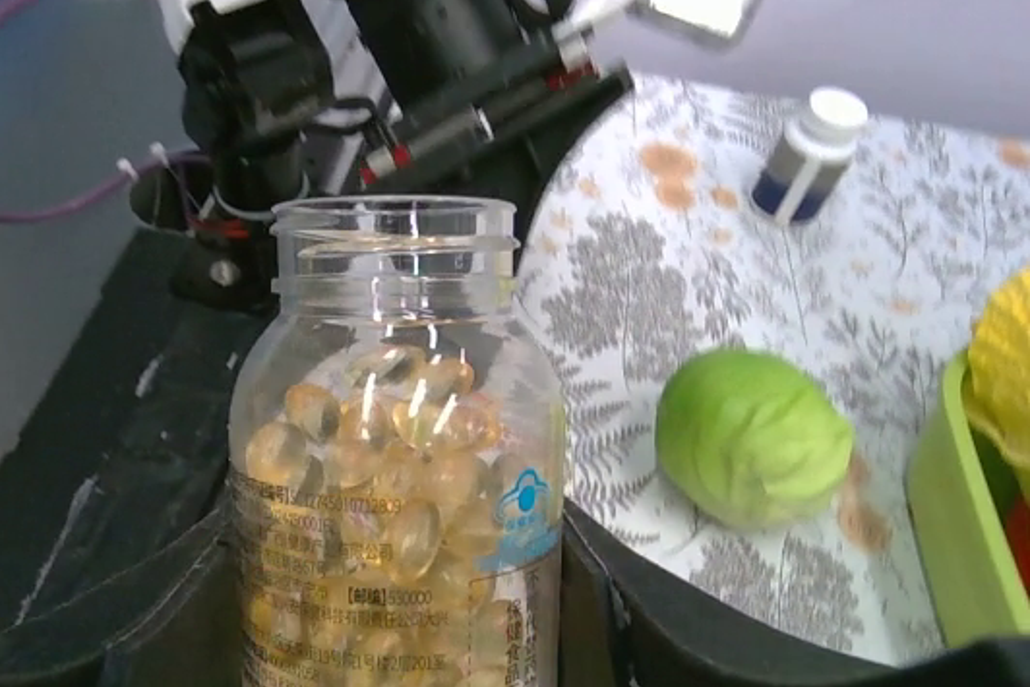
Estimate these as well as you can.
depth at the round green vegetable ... 35.4 cm
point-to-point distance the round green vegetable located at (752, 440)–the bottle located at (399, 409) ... 30.4 cm
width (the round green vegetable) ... 9.3 cm
